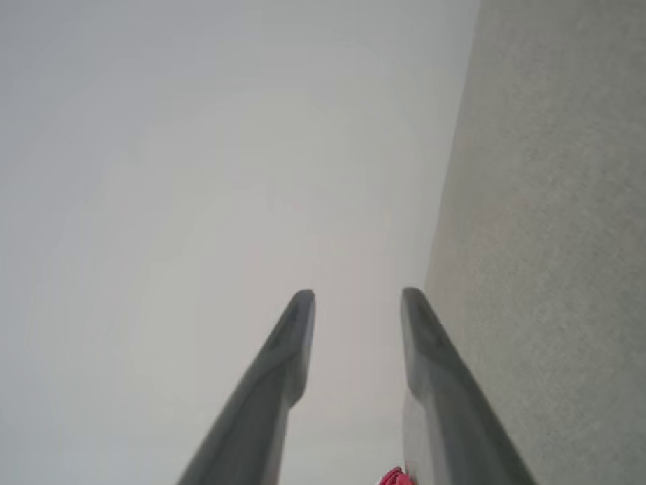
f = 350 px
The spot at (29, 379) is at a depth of 68.4 cm.
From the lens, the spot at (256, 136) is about 51.8 cm away.
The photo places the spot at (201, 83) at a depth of 48.9 cm.
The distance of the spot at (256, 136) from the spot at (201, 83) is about 10.1 cm.
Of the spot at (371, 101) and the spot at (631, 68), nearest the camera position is the spot at (631, 68).
